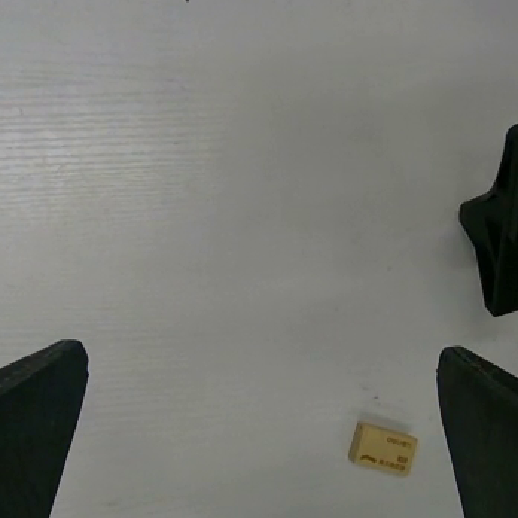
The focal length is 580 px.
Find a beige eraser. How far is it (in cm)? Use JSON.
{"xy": [383, 450], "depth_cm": 31.3}
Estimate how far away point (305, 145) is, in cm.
32.4
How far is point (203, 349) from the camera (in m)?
0.307
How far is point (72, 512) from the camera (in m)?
0.289
